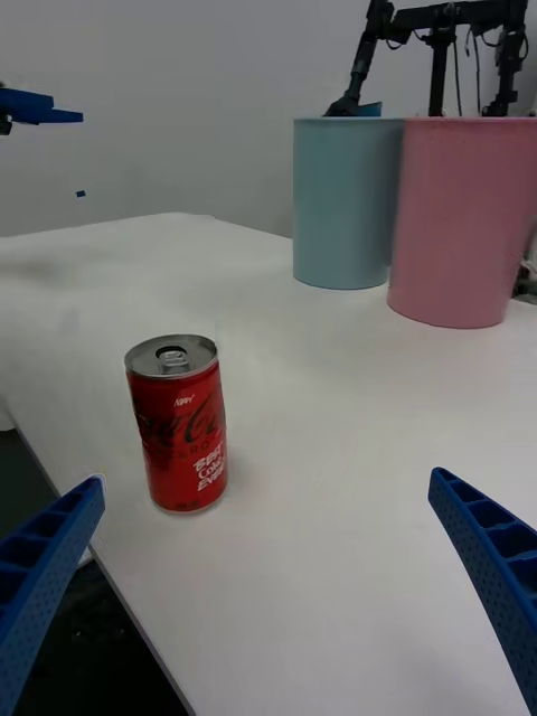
teleop here, will the can fit between the pads at 3 centimetres open? Reply YES or NO. Answer: NO
What's the real length of the can, longest dimension? No need to be exact. Answer: I'd guess 11 centimetres.
what depth is the can at
No need to be exact. Answer: I'd estimate 24 centimetres.
